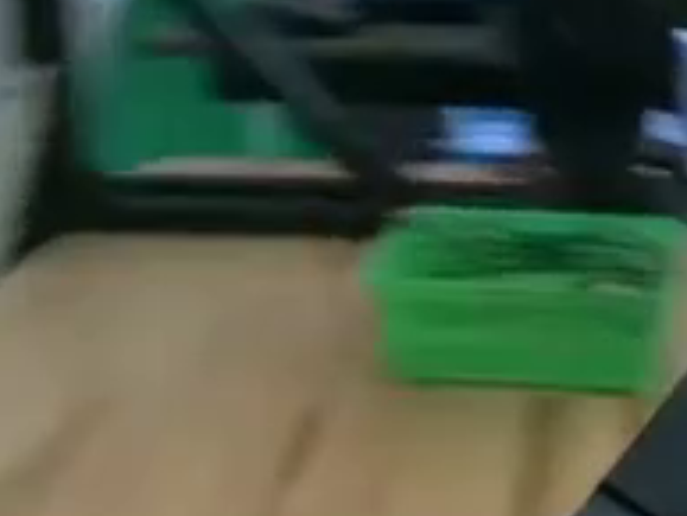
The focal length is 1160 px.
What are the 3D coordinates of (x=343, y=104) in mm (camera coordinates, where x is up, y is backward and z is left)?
(144, -1121, -3)

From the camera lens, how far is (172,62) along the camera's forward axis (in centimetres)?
105.7

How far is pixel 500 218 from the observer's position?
2.046 feet

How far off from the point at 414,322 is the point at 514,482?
0.107 m

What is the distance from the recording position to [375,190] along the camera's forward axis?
0.779 m

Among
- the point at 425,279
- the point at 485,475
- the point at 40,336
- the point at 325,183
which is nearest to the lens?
the point at 485,475

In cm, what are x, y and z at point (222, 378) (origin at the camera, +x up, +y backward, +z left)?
(-5.8, -60.2, 5.4)

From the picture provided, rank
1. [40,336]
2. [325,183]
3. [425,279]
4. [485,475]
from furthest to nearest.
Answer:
[325,183]
[40,336]
[425,279]
[485,475]

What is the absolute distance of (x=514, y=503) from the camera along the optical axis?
18.62 inches

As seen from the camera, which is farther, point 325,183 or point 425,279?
point 325,183

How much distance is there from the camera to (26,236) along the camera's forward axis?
0.805 m

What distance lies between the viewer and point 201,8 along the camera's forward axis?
782 millimetres

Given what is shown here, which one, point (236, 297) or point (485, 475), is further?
point (236, 297)

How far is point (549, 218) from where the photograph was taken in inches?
24.53

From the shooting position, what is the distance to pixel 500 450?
0.514 metres

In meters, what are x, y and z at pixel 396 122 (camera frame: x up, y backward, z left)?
(0.129, -1.121, -0.053)

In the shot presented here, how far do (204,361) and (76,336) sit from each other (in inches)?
3.12

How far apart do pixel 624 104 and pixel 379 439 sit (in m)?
0.294

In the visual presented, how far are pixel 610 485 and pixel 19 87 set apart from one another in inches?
29.65

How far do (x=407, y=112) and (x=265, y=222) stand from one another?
1.157 ft

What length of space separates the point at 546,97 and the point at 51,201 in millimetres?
324

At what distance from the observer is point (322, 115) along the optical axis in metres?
0.788
